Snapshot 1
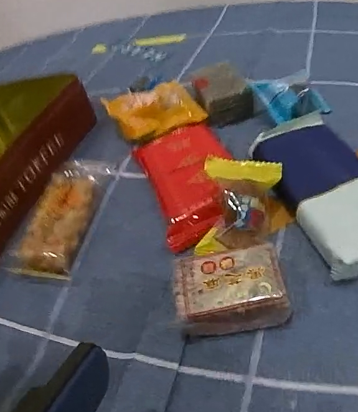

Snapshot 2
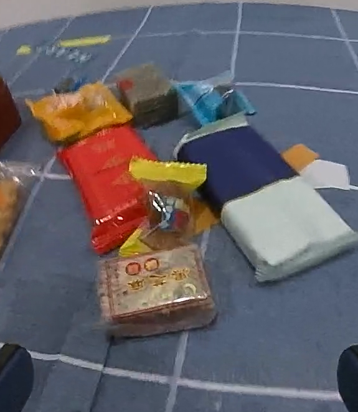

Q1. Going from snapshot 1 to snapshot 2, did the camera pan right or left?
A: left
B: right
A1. B

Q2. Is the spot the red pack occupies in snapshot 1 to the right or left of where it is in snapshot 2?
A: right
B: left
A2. A

